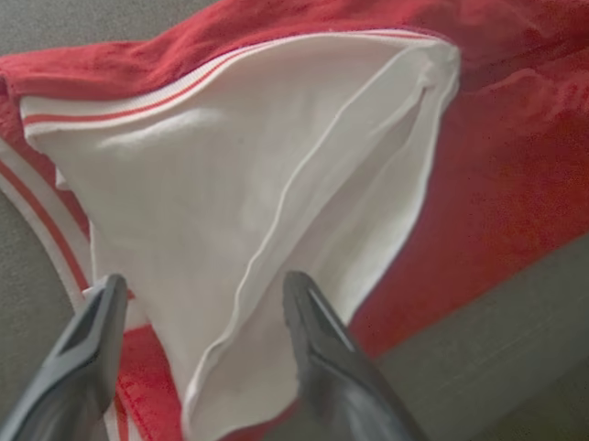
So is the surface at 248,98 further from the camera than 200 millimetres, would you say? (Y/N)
N.
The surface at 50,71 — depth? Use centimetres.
13.8 centimetres.
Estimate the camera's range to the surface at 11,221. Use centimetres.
14.6 centimetres.
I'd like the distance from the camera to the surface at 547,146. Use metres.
0.212 metres.
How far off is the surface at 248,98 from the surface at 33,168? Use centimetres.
8.1 centimetres.
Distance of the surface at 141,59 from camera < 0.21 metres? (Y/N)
Y.
